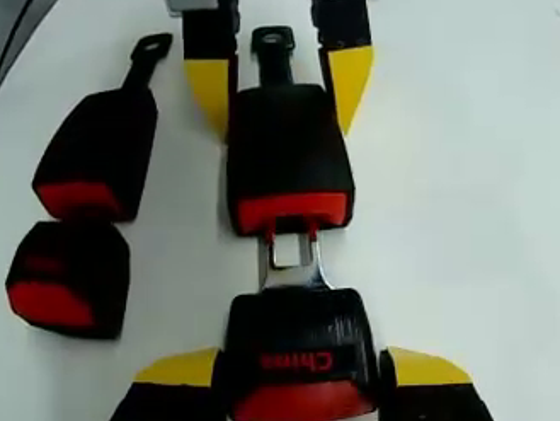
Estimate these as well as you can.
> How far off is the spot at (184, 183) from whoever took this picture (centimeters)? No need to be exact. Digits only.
18
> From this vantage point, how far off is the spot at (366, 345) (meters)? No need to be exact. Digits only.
0.11
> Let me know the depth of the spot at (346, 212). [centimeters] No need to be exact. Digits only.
15
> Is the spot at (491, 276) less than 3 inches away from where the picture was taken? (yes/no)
No
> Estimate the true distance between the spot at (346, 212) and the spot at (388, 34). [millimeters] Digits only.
177
